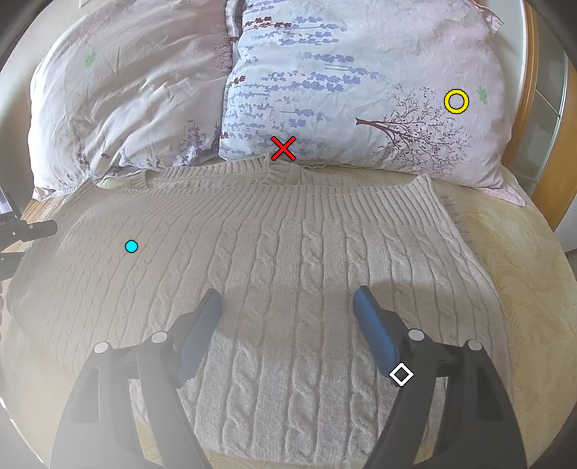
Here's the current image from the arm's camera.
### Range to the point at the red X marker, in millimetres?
Approximately 220 millimeters

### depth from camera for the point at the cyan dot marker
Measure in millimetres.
Approximately 138 millimeters

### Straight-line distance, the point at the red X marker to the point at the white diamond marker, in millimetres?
Approximately 217 millimeters

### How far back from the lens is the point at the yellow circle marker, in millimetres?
Approximately 157 millimeters

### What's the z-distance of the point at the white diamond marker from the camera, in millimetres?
Approximately 56 millimeters

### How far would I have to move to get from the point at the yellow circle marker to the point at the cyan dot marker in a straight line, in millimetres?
Approximately 341 millimeters

